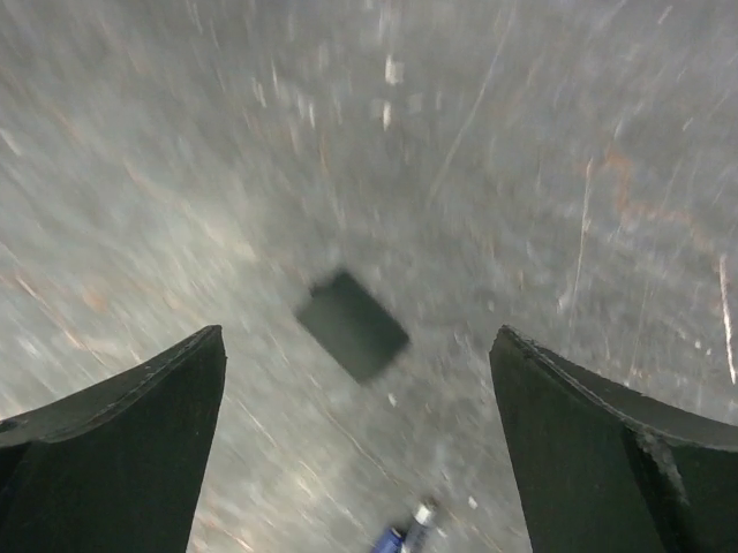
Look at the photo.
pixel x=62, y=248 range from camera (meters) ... 0.288
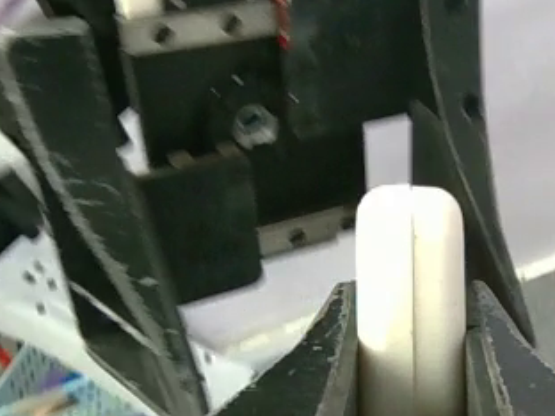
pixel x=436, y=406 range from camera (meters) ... 0.110
